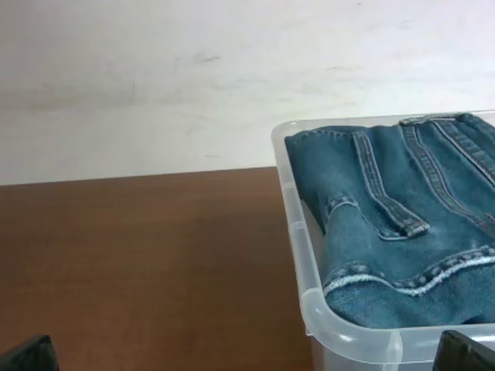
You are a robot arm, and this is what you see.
[request] is the container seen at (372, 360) on the gripper's right side
Write 1 for yes and 0 for no.
[reply] 1
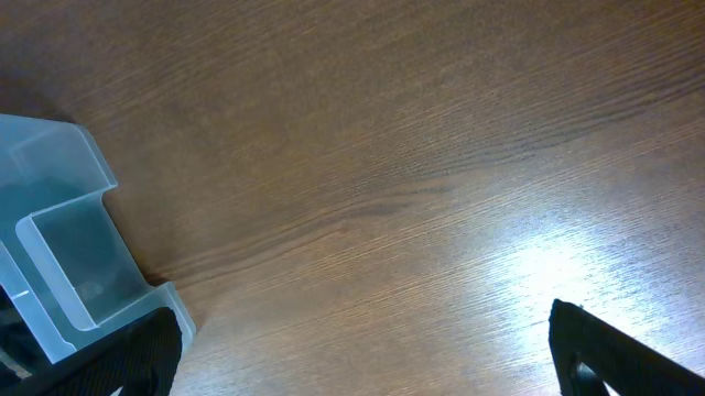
[request] is the container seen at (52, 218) on the gripper's right side
Write 1 for yes and 0 for no.
[reply] 0
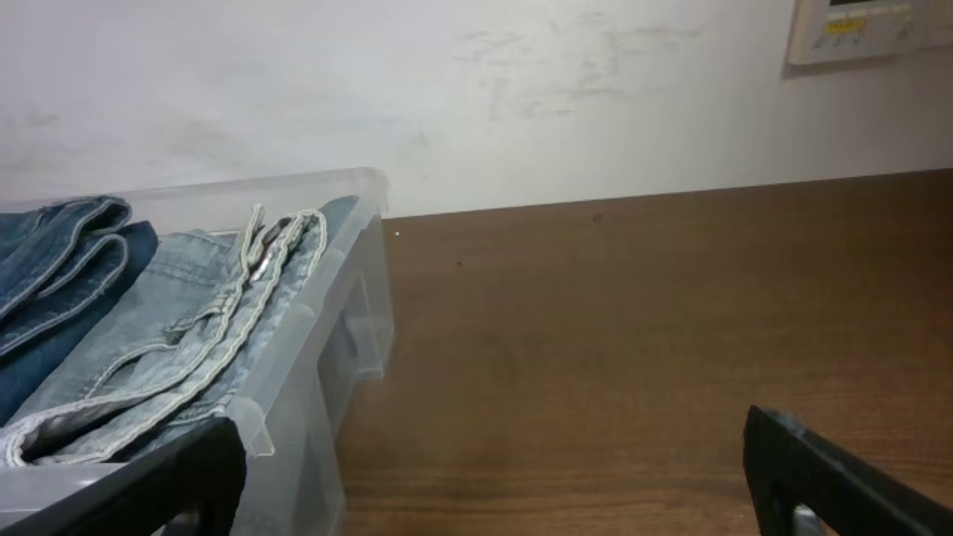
[request] is the light denim seen at (183, 350) on the gripper's right side
Write 1 for yes and 0 for no.
[reply] 0
